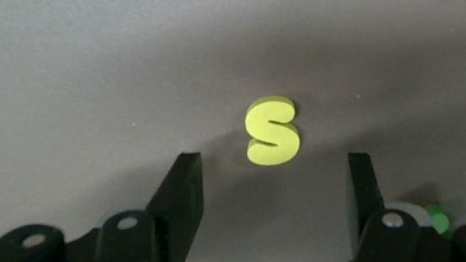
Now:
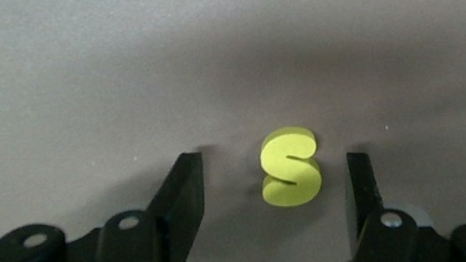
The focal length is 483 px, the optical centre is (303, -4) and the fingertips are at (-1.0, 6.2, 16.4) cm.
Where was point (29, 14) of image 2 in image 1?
out of view
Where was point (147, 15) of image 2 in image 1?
out of view
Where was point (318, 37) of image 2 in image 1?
[297, 17]
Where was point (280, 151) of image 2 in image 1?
[263, 117]
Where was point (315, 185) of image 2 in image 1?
[293, 146]
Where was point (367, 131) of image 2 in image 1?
[341, 99]
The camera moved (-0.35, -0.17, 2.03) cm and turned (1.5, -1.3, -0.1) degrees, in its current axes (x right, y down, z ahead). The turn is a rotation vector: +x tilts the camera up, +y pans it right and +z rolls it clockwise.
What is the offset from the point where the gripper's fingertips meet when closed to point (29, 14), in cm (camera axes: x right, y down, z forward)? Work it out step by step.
Match in image 1: out of view, so can't triangulate
Estimated depth: about 15.7 cm
Right of the camera = (x - centre x) * depth / focal length = (29 - 303) * 15.7 / 483 = -8.9 cm
Down from the camera = (y - centre y) * depth / focal length = (14 - (-4)) * 15.7 / 483 = 0.6 cm
Offset = (right, down, depth) - fingertips = (-8.9, 0.6, 15.7) - (-1.0, 6.2, 16.4) = (-7.9, -5.6, -0.7) cm
Is that point where the fingertips would close? no
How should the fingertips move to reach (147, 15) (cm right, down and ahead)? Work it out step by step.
Match in image 1: out of view, so can't triangulate
Estimated depth: about 16.0 cm
Right of the camera = (x - centre x) * depth / focal length = (147 - 303) * 16.0 / 483 = -5.2 cm
Down from the camera = (y - centre y) * depth / focal length = (15 - (-4)) * 16.0 / 483 = 0.6 cm
Offset = (right, down, depth) - fingertips = (-5.2, 0.6, 16.0) - (-1.0, 6.2, 16.4) = (-4.2, -5.6, -0.4) cm
Is that point where the fingertips would close? no
